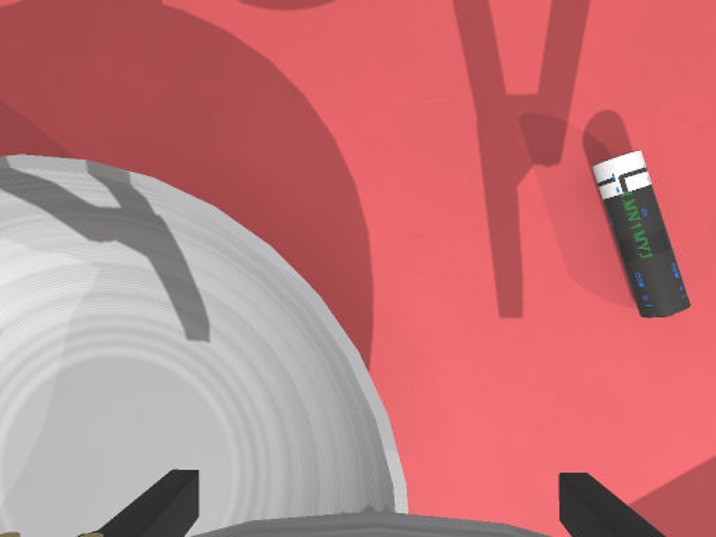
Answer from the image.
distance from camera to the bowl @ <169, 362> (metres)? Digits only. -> 0.178
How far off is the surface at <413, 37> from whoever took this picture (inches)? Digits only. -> 7.1
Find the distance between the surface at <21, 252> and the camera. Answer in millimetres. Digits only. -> 163
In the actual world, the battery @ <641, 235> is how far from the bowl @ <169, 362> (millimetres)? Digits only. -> 151
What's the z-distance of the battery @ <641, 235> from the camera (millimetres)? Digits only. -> 165
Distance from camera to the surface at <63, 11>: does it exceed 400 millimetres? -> no
